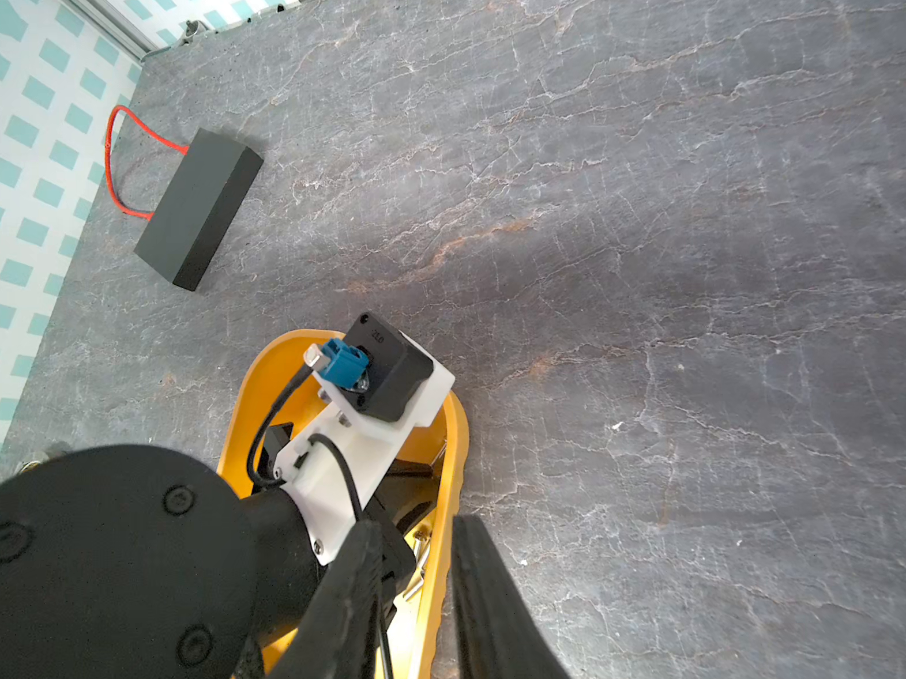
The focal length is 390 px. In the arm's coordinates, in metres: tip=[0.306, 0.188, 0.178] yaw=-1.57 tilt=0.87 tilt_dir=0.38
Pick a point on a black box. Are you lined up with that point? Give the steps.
Black box: pixel (203, 196)
Going straight down, the gripper lands at: (528, 505)
Offset right in the image: about -0.320 m
Offset up in the image: about 0.284 m
Image right, in the arm's axes = (cos(yaw), sin(yaw)) = (cos(-1.57), sin(-1.57)) = (0.001, -1.000)
Image up, in the arm's axes = (-sin(yaw), cos(yaw)) = (1.000, 0.001)
Move = offset right * image right + offset up * image up = -0.320 * (0.001, -1.000) + 0.284 * (1.000, 0.001) = (0.284, 0.320) m
Goal = tip + move = (0.306, 0.188) + (0.284, 0.320) = (0.590, 0.508) m
Distance to move = sqrt(0.284^2 + 0.320^2) = 0.428 m
Lined up (within 0.02 m)? 0.428 >= 0.02, so no
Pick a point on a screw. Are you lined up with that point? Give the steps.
Screw: pixel (7, 539)
Going straight down, the gripper lands at: (528, 505)
Offset right in the image: about -0.066 m
Offset up in the image: about 0.004 m
Image right, in the arm's axes = (cos(yaw), sin(yaw)) = (cos(-1.57), sin(-1.57)) = (0.001, -1.000)
Image up, in the arm's axes = (-sin(yaw), cos(yaw)) = (1.000, 0.001)
Move = offset right * image right + offset up * image up = -0.066 * (0.001, -1.000) + 0.004 * (1.000, 0.001) = (0.004, 0.066) m
Goal = tip + move = (0.306, 0.188) + (0.004, 0.066) = (0.310, 0.254) m
Distance to move = sqrt(0.004^2 + 0.066^2) = 0.066 m
Lined up (within 0.02 m)? 0.066 >= 0.02, so no
